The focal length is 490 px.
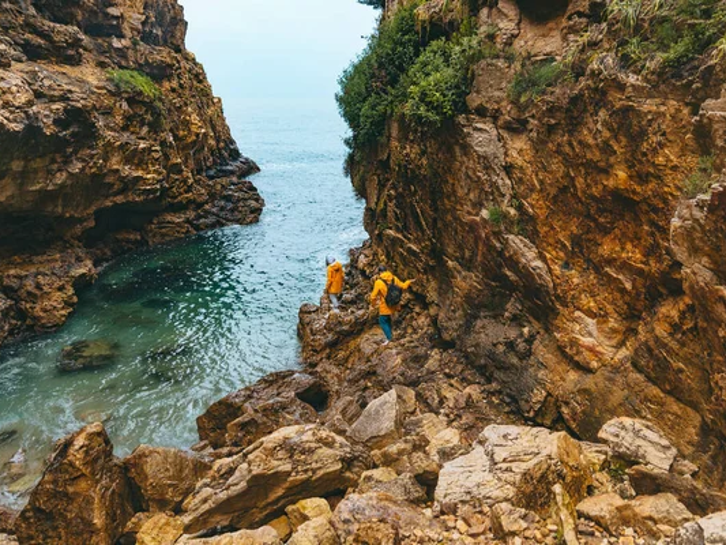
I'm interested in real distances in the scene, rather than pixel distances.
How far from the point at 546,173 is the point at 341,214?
27.5 metres

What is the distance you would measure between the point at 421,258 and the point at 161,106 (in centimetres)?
2104

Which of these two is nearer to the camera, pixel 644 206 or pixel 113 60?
pixel 644 206

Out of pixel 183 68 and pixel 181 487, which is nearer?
pixel 181 487

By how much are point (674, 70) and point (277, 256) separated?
70.9ft

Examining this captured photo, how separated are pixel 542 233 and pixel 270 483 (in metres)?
6.49

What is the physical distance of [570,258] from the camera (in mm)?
8843

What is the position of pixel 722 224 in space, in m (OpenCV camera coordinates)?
(4.42, -0.59, 5.85)

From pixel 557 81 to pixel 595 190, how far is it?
2217 mm

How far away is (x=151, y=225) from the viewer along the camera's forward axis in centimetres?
2944

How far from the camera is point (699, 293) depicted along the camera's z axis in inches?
250

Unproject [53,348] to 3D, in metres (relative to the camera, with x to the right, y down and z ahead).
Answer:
(-10.64, 2.60, 17.12)

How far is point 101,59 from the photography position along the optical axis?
25.5 m

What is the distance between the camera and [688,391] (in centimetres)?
686

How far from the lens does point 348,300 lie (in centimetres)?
1729

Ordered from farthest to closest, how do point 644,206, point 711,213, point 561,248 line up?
point 561,248 → point 644,206 → point 711,213

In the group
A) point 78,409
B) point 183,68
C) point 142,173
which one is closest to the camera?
point 78,409

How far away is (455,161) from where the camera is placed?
11276 mm

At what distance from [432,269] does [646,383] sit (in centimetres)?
698

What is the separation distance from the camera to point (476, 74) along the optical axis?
1055 cm

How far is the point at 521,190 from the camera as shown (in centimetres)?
959

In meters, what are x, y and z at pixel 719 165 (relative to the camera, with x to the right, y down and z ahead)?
(4.60, -1.38, 6.15)

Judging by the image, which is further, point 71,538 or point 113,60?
point 113,60
